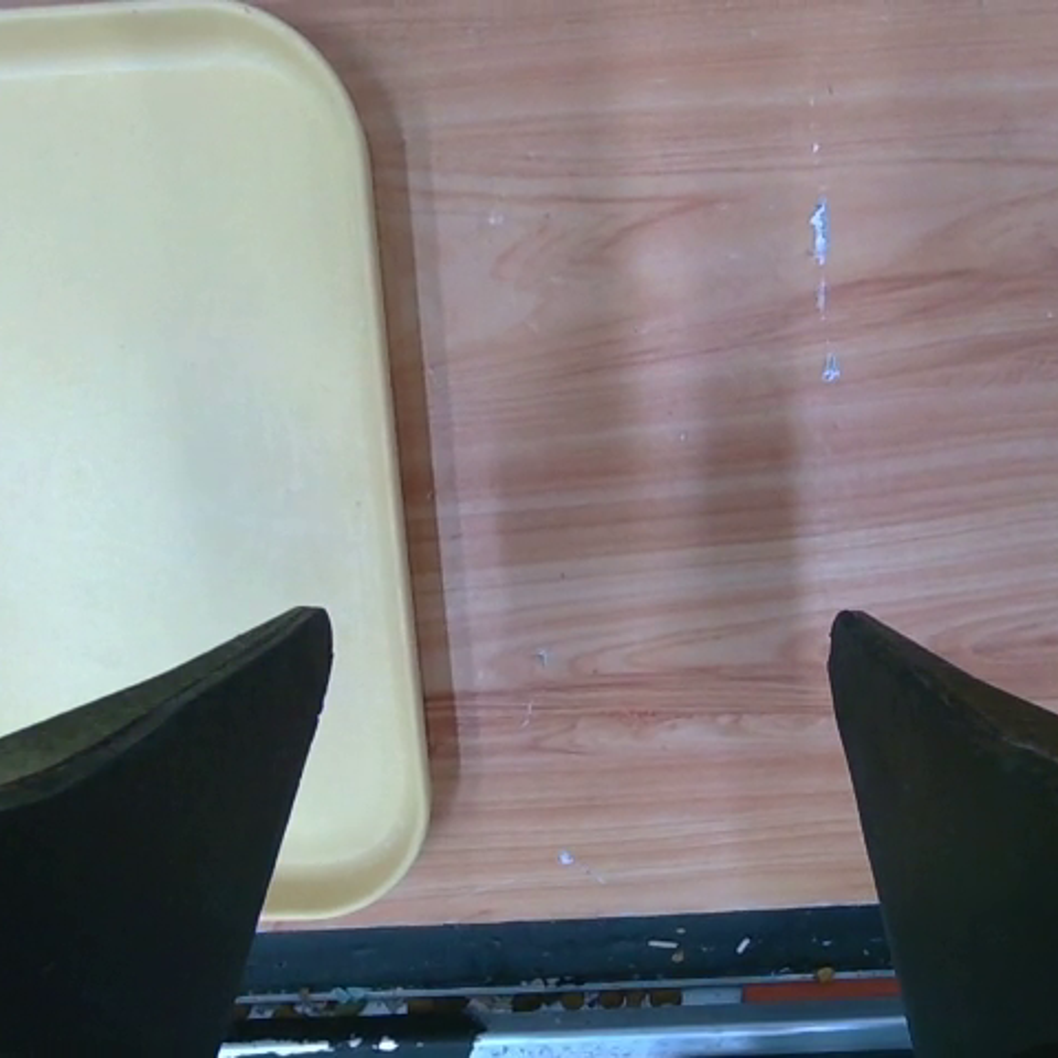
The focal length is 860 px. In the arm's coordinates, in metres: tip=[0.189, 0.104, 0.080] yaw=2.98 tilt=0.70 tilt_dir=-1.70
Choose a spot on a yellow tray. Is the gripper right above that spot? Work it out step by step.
Yellow tray: at (157, 463)
Where the gripper would land: (594, 554)
Offset right in the image: about -0.109 m
Offset up in the image: about 0.023 m
Image right, in the arm's axes = (cos(yaw), sin(yaw)) = (cos(2.98), sin(2.98)) = (-0.987, 0.161)
Image up, in the arm's axes = (-sin(yaw), cos(yaw)) = (-0.161, -0.987)
Move = offset right * image right + offset up * image up = -0.109 * (-0.987, 0.161) + 0.023 * (-0.161, -0.987) = (0.104, -0.040) m
Target = tip + move = (0.189, 0.104) + (0.104, -0.040) = (0.293, 0.064) m
Length of the move = sqrt(0.104^2 + (-0.040)^2) = 0.111 m
Lined up (within 0.02 m)? 0.111 >= 0.02, so no
